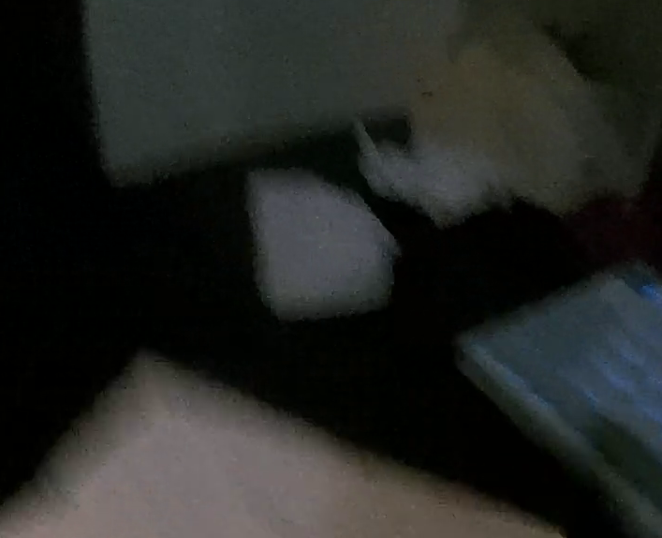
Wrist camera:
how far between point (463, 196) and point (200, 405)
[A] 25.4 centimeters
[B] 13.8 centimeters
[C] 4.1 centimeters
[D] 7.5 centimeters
A

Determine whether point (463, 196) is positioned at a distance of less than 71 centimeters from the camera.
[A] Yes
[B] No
A

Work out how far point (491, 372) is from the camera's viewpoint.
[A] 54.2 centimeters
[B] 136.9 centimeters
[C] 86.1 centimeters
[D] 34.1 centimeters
D

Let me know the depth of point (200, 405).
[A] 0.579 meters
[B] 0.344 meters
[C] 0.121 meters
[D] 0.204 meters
B

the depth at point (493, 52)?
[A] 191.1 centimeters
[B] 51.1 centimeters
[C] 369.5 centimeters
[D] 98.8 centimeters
B

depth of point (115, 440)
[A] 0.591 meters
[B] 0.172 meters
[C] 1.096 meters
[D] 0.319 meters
D

